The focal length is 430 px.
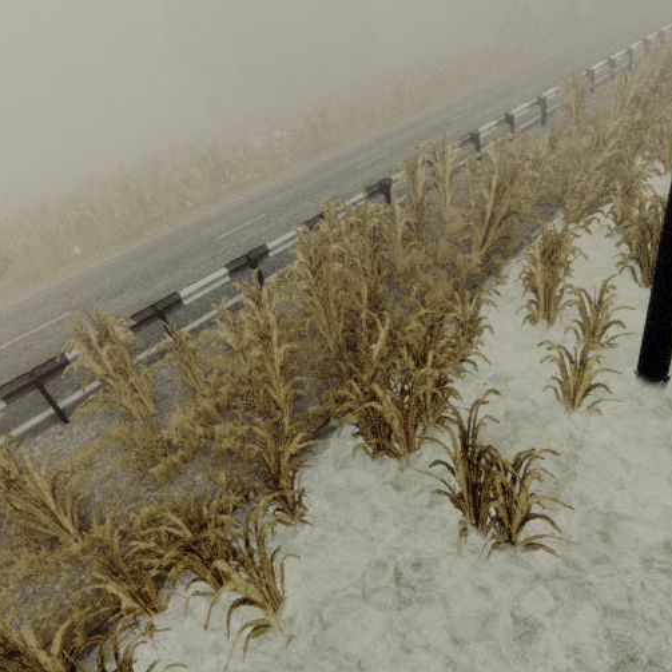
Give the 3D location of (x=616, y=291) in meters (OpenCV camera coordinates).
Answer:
(4.62, -0.76, 7.25)

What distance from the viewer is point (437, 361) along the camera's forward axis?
497 cm

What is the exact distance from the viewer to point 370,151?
1633cm

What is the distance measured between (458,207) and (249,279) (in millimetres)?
4785

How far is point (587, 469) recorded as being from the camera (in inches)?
188

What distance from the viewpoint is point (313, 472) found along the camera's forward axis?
17.2ft

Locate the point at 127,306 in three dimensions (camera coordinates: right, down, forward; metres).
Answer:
(-4.61, -0.67, 9.21)

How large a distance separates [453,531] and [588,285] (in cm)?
527

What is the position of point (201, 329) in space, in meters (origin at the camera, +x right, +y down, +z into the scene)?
(-2.54, -0.15, 7.92)

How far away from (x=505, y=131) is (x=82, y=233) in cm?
1529

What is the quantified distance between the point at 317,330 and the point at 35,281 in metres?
11.9

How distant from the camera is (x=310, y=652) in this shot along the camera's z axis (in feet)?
12.8

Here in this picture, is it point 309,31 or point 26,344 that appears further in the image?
point 309,31

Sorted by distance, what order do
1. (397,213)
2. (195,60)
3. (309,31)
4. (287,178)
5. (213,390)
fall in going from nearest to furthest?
(213,390) < (397,213) < (287,178) < (195,60) < (309,31)

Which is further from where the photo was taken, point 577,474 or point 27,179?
point 27,179

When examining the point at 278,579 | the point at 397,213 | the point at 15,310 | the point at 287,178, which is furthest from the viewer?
the point at 287,178

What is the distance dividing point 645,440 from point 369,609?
3474 millimetres

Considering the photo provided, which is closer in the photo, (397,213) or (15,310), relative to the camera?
(397,213)

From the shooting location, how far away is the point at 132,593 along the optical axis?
148 inches

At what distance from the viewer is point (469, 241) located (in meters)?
8.54
